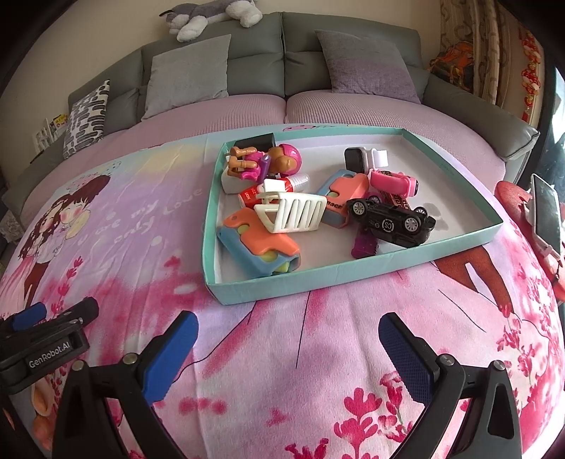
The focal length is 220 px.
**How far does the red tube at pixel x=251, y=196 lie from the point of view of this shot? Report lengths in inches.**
Approximately 7.8 inches.

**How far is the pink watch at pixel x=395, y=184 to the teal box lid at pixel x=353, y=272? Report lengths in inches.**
About 3.8 inches.

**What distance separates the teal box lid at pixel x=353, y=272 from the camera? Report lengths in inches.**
5.6 inches, roughly.

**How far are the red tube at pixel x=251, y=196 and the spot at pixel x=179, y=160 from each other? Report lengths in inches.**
roughly 8.3 inches

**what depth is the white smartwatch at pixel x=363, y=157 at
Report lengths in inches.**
8.0 inches or so.

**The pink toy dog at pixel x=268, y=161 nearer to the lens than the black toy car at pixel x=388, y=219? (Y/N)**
N.

